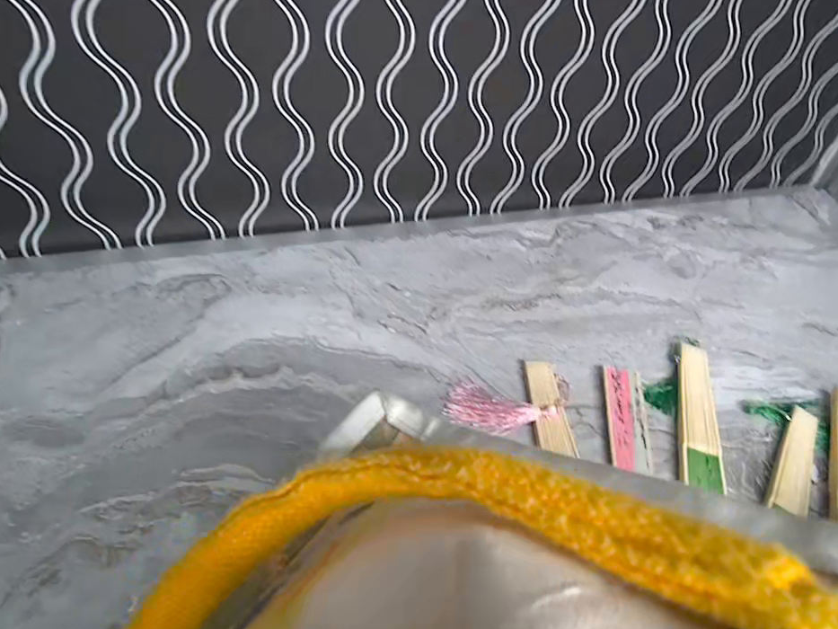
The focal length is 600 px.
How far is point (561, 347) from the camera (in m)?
0.504
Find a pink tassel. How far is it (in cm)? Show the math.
Position in the image: (475, 405)
Opposite edges: (448, 395), (524, 425)
Span in the image = √((524 - 448)² + (425 - 395)²) = 82 px
Physical span ≈ 6.1 cm
Distance from the camera = focal length · physical span / span in the image = 600 · 6.1 / 82 = 44.6 cm
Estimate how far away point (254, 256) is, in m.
0.500
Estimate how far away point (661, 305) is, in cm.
55.6
